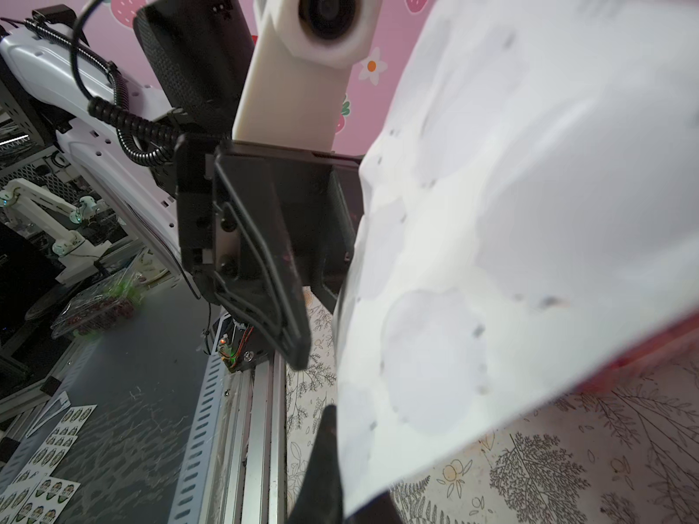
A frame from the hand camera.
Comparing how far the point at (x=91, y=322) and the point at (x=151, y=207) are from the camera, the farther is the point at (x=91, y=322).
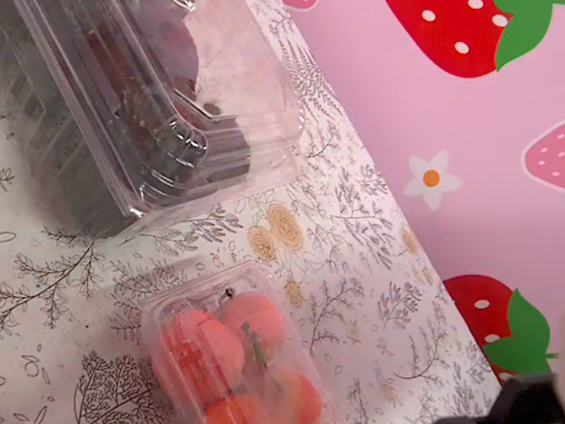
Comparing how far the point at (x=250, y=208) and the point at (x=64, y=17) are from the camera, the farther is the point at (x=250, y=208).
